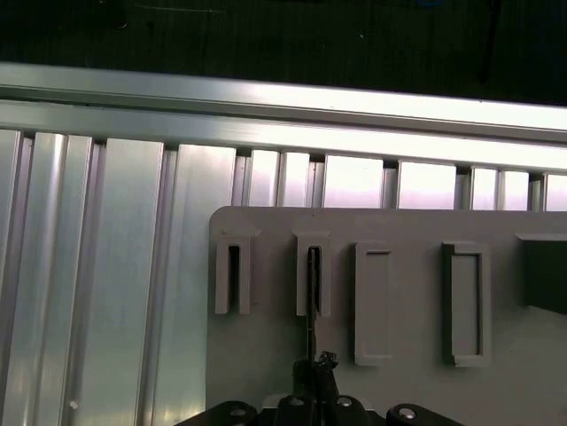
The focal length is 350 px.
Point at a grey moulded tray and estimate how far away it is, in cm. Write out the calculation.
Location: (441, 319)
Edges: (386, 409), (389, 210)
Apparent span = √((389 - 386)² + (409 - 210)²) = 199 px
True span ≈ 10.2 cm
Depth = focal length × true span / apparent span = 350 × 10.2 / 199 = 17.9 cm
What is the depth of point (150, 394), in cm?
18.4
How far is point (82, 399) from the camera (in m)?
0.184
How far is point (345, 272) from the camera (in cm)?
18.0
